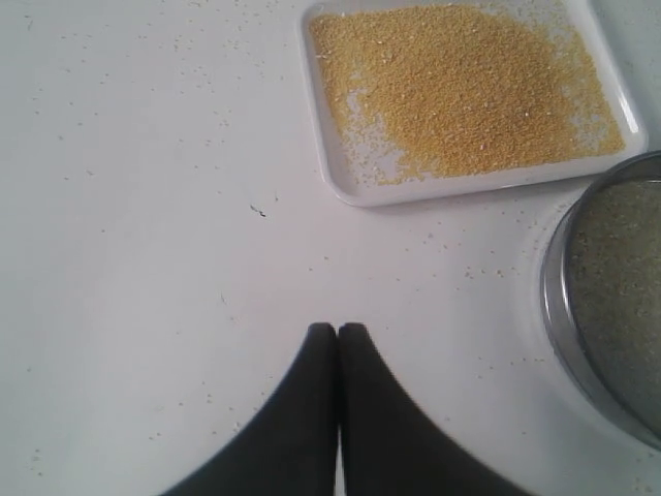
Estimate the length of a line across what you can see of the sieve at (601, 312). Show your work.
Physical size ≈ 15.4 cm
Edge pixels: (601, 176), (601, 412)
Apparent size = 412 - 176 = 236 px
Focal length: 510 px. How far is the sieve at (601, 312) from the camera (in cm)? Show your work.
Depth = focal length · physical size / apparent size = 510 · 15.4 / 236 = 33.3 cm
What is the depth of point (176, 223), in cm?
36.7
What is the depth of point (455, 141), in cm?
39.6
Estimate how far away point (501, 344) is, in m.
0.35
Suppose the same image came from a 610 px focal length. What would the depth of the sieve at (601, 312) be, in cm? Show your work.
Depth = focal length · physical size / apparent size = 610 · 15.4 / 236 = 39.8 cm
